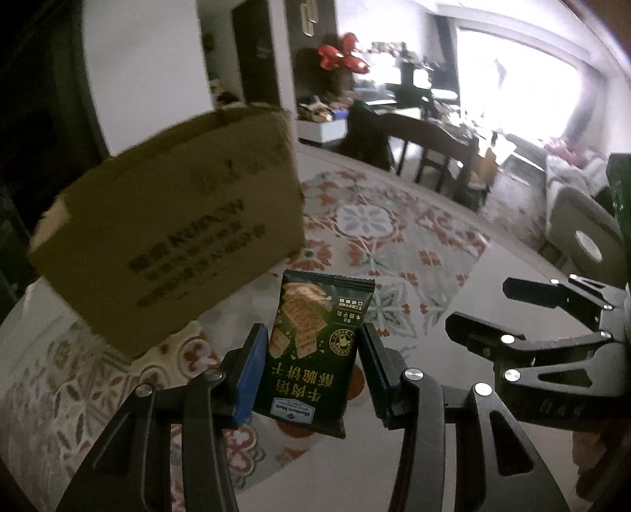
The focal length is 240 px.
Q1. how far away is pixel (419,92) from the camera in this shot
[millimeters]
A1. 2560

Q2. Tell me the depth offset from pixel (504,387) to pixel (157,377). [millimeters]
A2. 109

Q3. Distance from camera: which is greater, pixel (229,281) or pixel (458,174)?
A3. pixel (458,174)

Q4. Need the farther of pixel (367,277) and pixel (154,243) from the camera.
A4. pixel (367,277)

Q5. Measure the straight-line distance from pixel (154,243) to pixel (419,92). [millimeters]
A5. 3849

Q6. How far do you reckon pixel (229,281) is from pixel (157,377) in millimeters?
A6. 118

